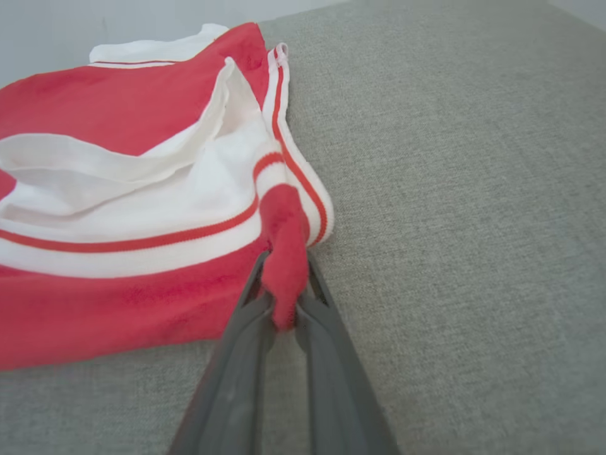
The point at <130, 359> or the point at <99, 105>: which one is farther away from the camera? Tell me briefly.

Probably the point at <99, 105>.

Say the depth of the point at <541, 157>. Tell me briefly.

Maybe 0.142 metres.

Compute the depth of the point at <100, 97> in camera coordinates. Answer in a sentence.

That's 0.220 metres.

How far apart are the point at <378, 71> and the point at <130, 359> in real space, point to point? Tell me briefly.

Roughly 0.210 metres.

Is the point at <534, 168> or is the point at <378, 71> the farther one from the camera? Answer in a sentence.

I think the point at <378, 71>.

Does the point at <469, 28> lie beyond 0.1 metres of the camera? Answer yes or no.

Yes.

